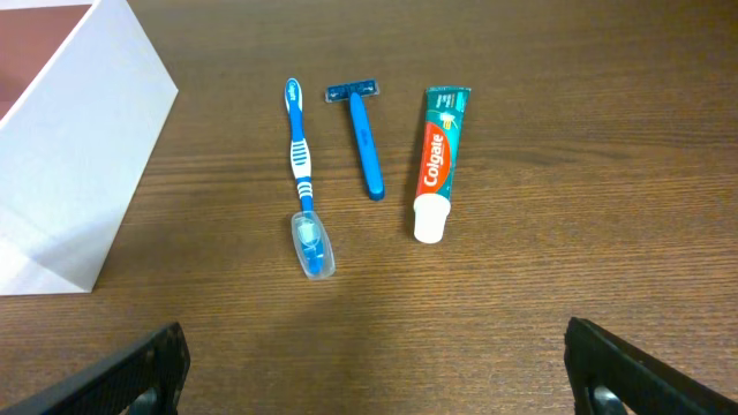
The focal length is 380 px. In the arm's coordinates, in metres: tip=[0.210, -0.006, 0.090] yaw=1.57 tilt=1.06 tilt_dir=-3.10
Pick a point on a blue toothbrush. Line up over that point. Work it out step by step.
Blue toothbrush: pixel (302, 179)
Spot straight below the gripper: (379, 405)
Error right in the image ~ -0.049 m
Error up in the image ~ 0.134 m
Image right, in the arm's axes = (cos(yaw), sin(yaw)) = (cos(1.57), sin(1.57)) = (0.001, 1.000)
Image up, in the arm's axes = (-sin(yaw), cos(yaw)) = (-1.000, 0.001)
Move = error right * image right + error up * image up = -0.049 * (0.001, 1.000) + 0.134 * (-1.000, 0.001) = (-0.134, -0.049) m
New position = tip + move = (0.210, -0.006) + (-0.134, -0.049) = (0.076, -0.055) m
Length of the move = sqrt((-0.134)**2 + (-0.049)**2) = 0.143 m
Lined up before moving (within 0.02 m)? 0.143 >= 0.02, so no
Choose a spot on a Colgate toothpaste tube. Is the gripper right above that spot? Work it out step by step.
Colgate toothpaste tube: pixel (436, 161)
Spot straight below the gripper: (379, 405)
Error right in the image ~ 0.039 m
Error up in the image ~ 0.134 m
Image right, in the arm's axes = (cos(yaw), sin(yaw)) = (cos(1.57), sin(1.57)) = (0.001, 1.000)
Image up, in the arm's axes = (-sin(yaw), cos(yaw)) = (-1.000, 0.001)
Move = error right * image right + error up * image up = 0.039 * (0.001, 1.000) + 0.134 * (-1.000, 0.001) = (-0.134, 0.039) m
New position = tip + move = (0.210, -0.006) + (-0.134, 0.039) = (0.076, 0.033) m
Length of the move = sqrt((-0.134)**2 + 0.039**2) = 0.140 m
Lined up (within 0.02 m)? 0.140 >= 0.02, so no
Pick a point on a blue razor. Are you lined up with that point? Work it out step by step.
Blue razor: pixel (363, 137)
Spot straight below the gripper: (379, 405)
Error right in the image ~ -0.008 m
Error up in the image ~ 0.166 m
Image right, in the arm's axes = (cos(yaw), sin(yaw)) = (cos(1.57), sin(1.57)) = (0.001, 1.000)
Image up, in the arm's axes = (-sin(yaw), cos(yaw)) = (-1.000, 0.001)
Move = error right * image right + error up * image up = -0.008 * (0.001, 1.000) + 0.166 * (-1.000, 0.001) = (-0.166, -0.008) m
New position = tip + move = (0.210, -0.006) + (-0.166, -0.008) = (0.044, -0.014) m
Length of the move = sqrt((-0.166)**2 + (-0.008)**2) = 0.166 m
Lined up (within 0.02 m)? 0.166 >= 0.02, so no
